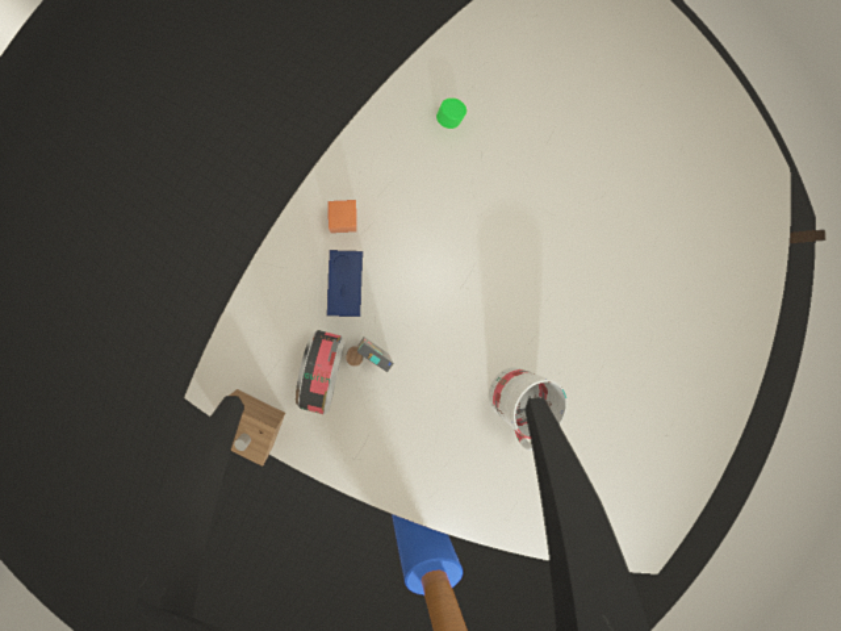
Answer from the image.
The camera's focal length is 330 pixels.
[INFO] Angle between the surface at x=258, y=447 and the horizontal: 1 deg
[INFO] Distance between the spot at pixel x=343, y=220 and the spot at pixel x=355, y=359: 15.1 cm
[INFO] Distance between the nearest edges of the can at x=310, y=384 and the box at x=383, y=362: 1.5 cm
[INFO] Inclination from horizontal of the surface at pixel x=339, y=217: 0 deg
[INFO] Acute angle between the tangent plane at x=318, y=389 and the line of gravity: 81 deg
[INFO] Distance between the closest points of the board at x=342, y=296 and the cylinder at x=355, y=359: 3.4 cm
